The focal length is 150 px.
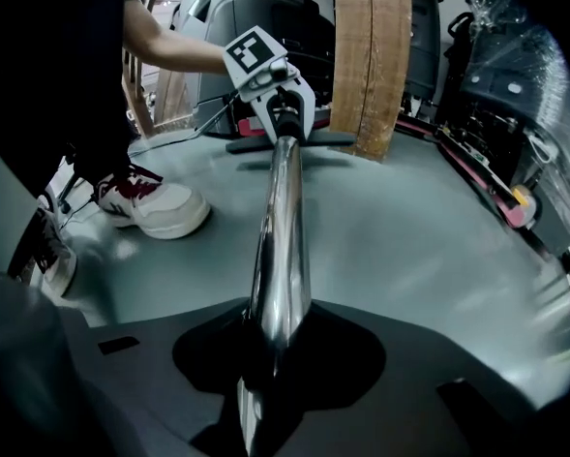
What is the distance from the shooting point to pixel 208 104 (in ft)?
1.309

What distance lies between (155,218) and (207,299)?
5.47 inches

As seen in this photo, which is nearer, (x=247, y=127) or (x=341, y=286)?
(x=341, y=286)

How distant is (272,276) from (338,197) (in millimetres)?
201

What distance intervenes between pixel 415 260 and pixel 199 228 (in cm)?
32.1

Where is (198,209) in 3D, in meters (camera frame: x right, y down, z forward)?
(-0.128, -0.028, 0.197)

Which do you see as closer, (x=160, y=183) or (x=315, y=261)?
(x=315, y=261)

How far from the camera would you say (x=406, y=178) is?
11.23 inches

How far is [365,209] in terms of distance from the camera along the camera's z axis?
0.223 metres

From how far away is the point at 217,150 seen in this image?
1.395 ft

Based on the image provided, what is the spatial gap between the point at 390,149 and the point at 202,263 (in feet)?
1.959

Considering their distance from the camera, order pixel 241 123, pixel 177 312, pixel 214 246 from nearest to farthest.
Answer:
pixel 177 312
pixel 214 246
pixel 241 123

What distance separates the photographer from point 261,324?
7.5 centimetres

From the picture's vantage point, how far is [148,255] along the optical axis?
18.0 centimetres

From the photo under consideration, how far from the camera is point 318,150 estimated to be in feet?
1.209

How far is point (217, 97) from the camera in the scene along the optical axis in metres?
0.361

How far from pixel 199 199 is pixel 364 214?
10.15 inches

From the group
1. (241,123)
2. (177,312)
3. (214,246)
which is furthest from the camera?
(241,123)

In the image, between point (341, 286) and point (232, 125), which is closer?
point (341, 286)

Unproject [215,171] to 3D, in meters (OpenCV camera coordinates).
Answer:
(-0.172, -0.140, 0.326)

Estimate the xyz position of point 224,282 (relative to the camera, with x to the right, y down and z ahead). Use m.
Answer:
(-0.071, 0.063, 0.158)

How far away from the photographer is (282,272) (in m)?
0.092

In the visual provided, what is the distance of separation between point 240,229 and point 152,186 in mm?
171
